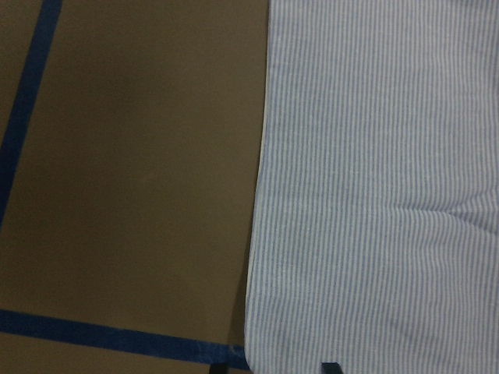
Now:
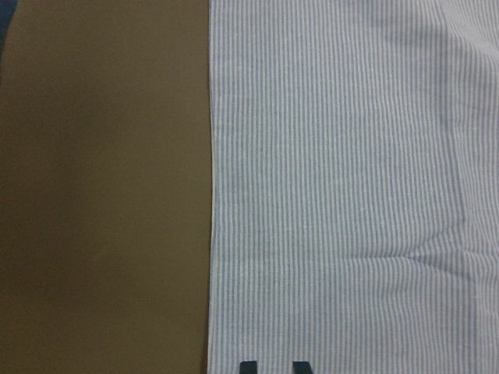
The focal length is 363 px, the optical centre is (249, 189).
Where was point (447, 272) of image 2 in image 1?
[486, 231]
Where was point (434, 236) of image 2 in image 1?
[477, 195]
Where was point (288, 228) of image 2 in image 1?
[335, 172]
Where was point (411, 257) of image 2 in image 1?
[452, 213]
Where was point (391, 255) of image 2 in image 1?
[433, 209]
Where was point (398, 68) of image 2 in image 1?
[456, 28]
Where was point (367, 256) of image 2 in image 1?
[410, 207]
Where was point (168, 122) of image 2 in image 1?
[225, 56]
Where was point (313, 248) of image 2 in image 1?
[358, 193]
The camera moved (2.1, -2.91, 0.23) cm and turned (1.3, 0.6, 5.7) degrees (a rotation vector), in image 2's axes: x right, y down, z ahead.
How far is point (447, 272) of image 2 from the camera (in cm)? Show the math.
Match in image 1: (486, 231)
Lens distortion: small
With the camera's turn undone = (486, 231) rotated by (-1.3, -0.6, -5.7) degrees = (485, 216)
Shift in y = 216 - 272 = -56 px
Pixels from centre = 216 - 189 = 27 px
Depth = (focal length * move down - pixels from centre * move ahead) / shift = (363 * (-2.91) - 27 * 0.23) / (-56) = (-1056.33 - 6.21) / (-56) = -1062.54 / (-56) = 19.0 cm
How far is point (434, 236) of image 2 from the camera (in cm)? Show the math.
Match in image 1: (477, 195)
Lens distortion: small
With the camera's turn undone = (477, 195) rotated by (-1.3, -0.6, -5.7) degrees = (472, 181)
Shift in y = 181 - 236 = -55 px
Pixels from centre = 181 - 189 = -8 px
Depth = (focal length * move down - pixels from centre * move ahead) / shift = (363 * (-2.91) - (-8) * 0.23) / (-55) = (-1056.33 - (-1.84)) / (-55) = -1054.49 / (-55) = 19.2 cm
